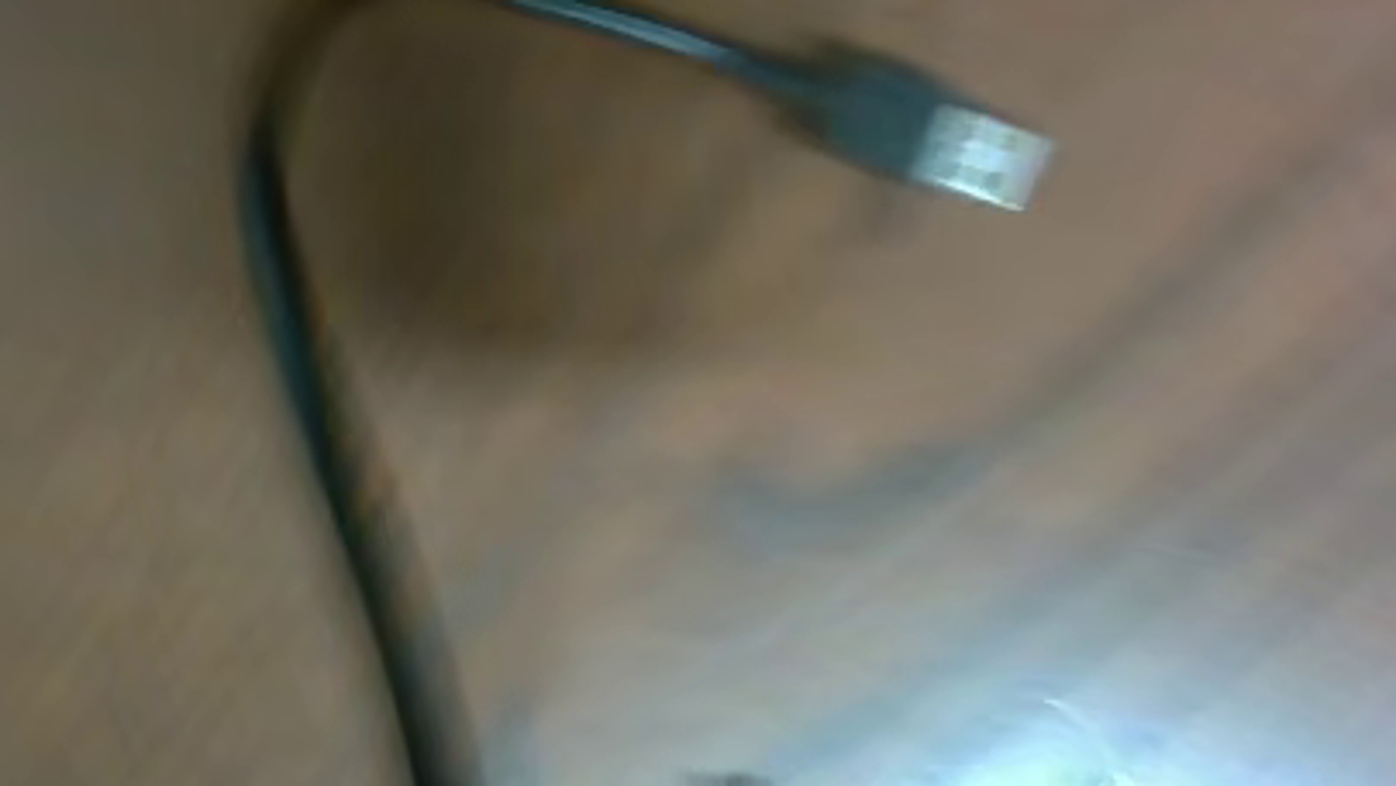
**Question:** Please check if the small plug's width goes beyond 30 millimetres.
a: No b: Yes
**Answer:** a

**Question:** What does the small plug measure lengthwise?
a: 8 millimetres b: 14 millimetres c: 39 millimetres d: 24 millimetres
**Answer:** c

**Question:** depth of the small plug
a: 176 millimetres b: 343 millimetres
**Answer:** a

